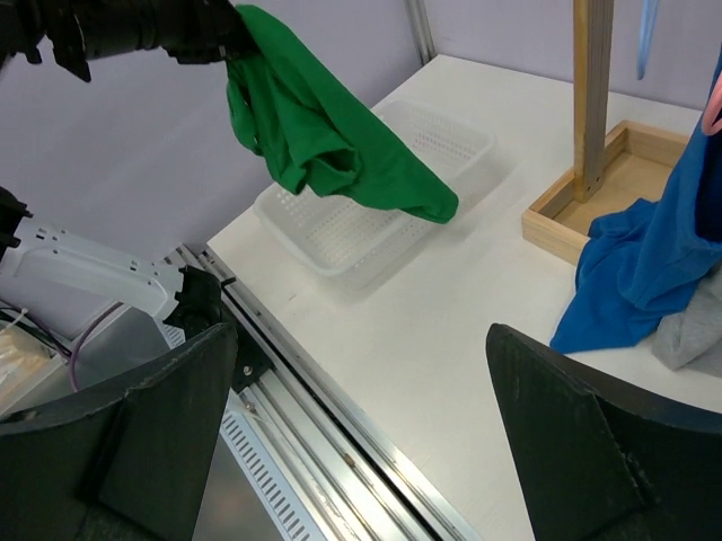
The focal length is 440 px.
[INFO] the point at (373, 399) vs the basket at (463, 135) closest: the point at (373, 399)
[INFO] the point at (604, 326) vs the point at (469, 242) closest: the point at (604, 326)
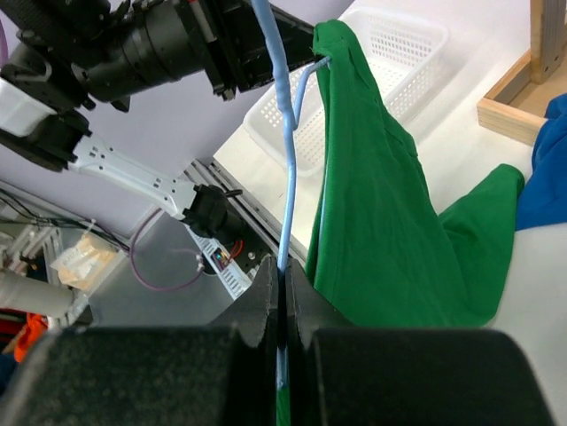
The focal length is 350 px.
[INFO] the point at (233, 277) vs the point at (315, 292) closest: the point at (315, 292)
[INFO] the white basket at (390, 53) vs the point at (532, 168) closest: the point at (532, 168)
